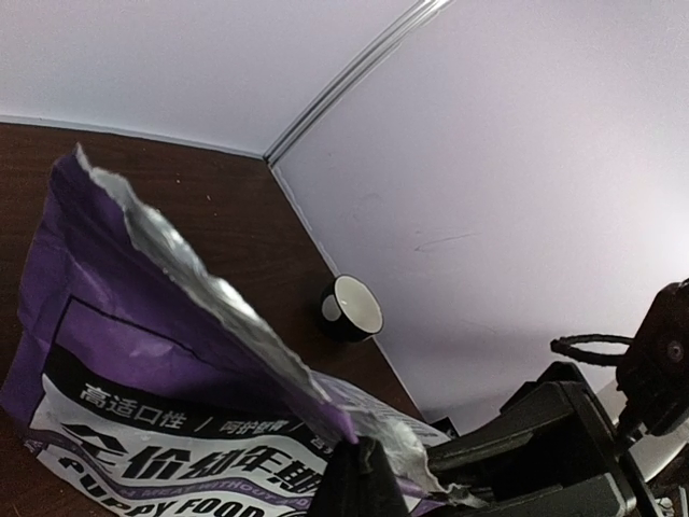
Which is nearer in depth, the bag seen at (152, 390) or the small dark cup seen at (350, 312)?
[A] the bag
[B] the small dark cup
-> A
